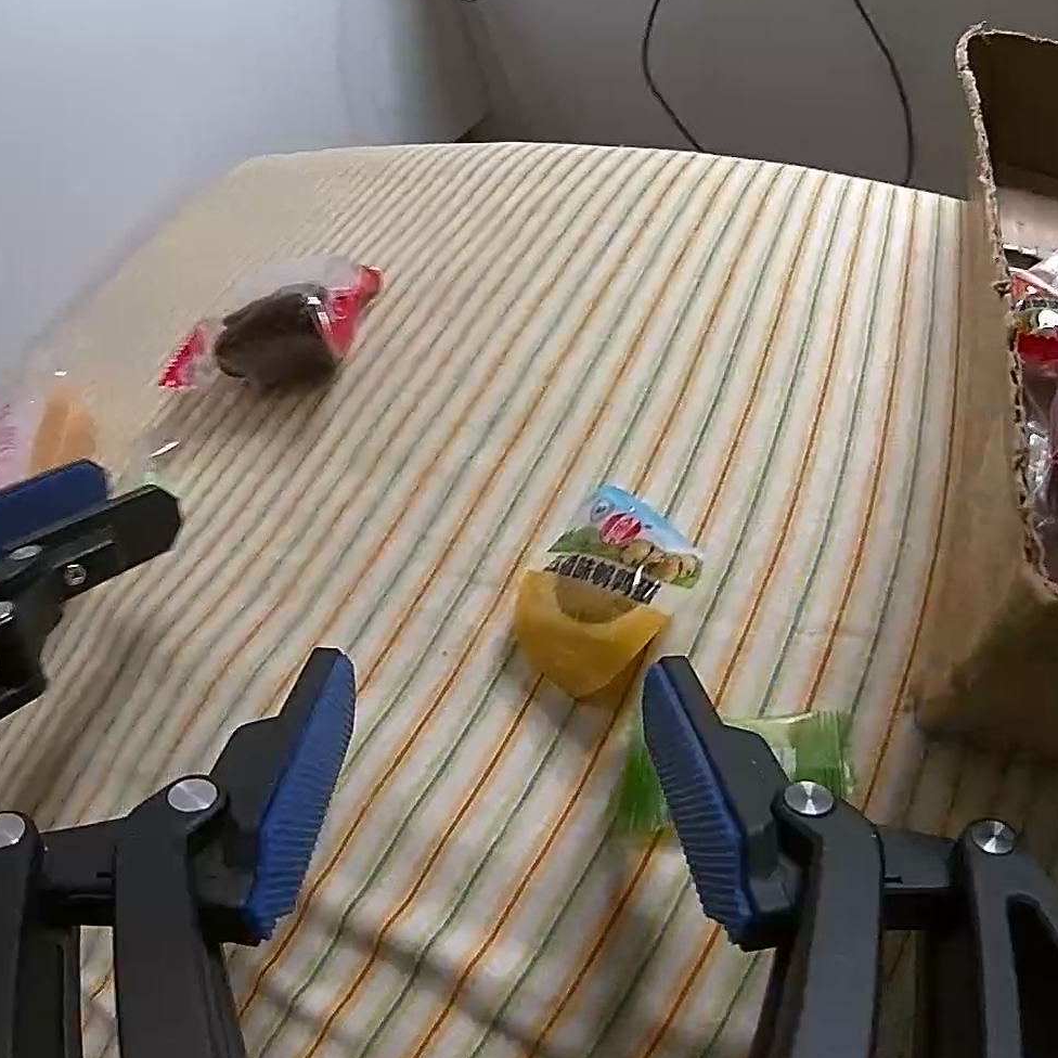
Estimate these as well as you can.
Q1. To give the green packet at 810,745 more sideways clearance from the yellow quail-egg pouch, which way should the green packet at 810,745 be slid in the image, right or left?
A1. Right.

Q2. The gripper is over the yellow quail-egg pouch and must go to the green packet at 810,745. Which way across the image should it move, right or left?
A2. Right.

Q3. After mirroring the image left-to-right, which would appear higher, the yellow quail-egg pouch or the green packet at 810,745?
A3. The yellow quail-egg pouch.

